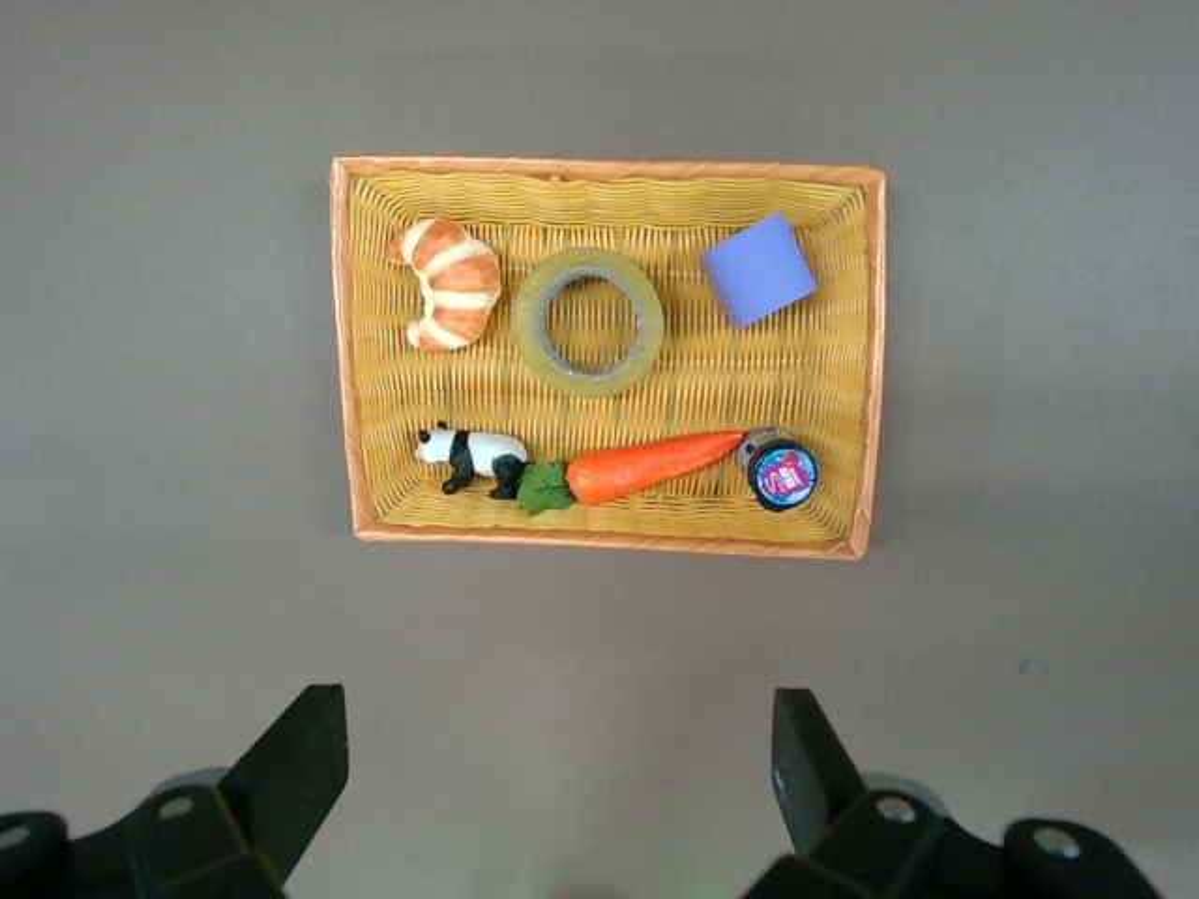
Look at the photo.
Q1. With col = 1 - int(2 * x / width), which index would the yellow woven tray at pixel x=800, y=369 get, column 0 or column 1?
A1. column 0

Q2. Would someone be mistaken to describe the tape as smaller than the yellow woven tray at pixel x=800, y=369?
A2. no

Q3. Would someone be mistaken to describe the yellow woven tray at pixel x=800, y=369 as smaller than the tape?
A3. yes

